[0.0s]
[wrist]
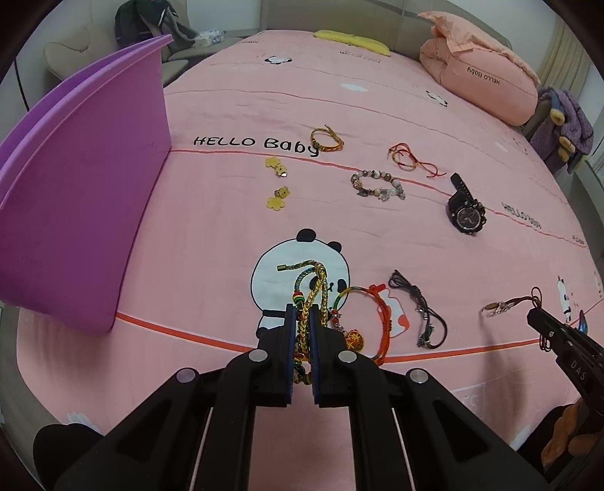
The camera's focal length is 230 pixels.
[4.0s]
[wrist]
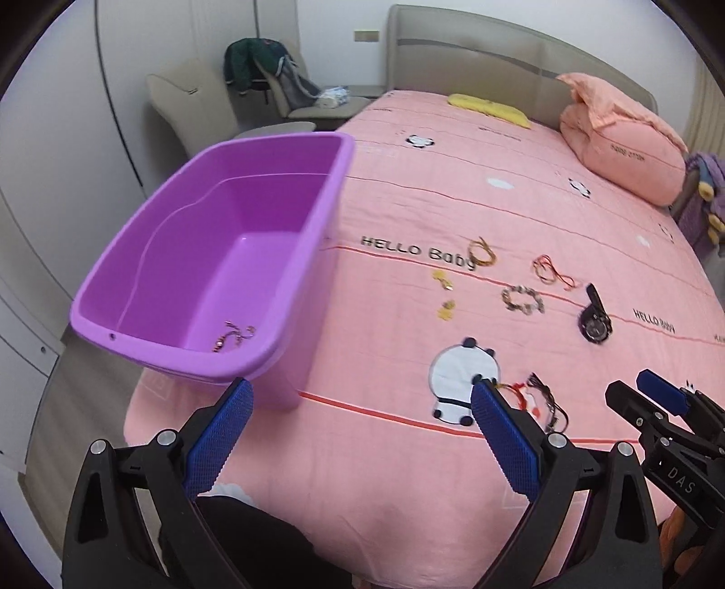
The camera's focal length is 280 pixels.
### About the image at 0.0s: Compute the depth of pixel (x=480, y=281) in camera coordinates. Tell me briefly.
The depth is 241 millimetres.

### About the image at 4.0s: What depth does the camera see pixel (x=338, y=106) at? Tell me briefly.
1128 millimetres, roughly.

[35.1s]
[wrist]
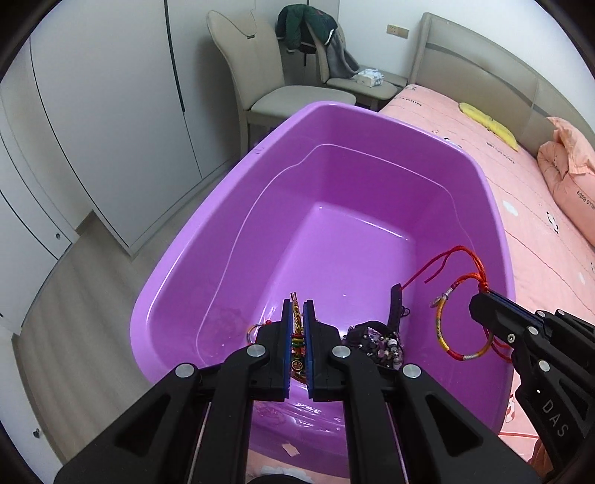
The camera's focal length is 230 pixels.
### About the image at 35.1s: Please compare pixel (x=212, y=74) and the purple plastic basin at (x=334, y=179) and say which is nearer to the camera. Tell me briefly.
Pretty sure it's the purple plastic basin at (x=334, y=179).

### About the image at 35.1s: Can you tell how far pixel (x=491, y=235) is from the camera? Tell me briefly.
Estimated at 166 millimetres.

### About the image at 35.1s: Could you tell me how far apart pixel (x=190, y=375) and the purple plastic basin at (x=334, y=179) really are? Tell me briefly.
It's about 349 millimetres.

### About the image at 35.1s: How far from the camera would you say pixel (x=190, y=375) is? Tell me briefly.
Around 64 millimetres.

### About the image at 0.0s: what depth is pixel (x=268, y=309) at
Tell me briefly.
Its depth is about 201 millimetres.

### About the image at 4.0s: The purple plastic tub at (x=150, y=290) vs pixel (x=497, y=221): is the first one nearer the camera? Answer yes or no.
Yes

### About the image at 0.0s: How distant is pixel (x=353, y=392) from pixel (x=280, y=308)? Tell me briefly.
I'd say 144 millimetres.

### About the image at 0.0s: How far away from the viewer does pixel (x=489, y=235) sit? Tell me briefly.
Roughly 290 millimetres from the viewpoint.

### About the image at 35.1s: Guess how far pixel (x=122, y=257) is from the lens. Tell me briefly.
It's 887 millimetres away.

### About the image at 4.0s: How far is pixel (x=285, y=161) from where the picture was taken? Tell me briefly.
Roughly 377 millimetres.

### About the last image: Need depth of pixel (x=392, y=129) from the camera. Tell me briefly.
About 263 millimetres from the camera.

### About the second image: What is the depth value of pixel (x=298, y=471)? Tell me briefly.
Approximately 258 millimetres.

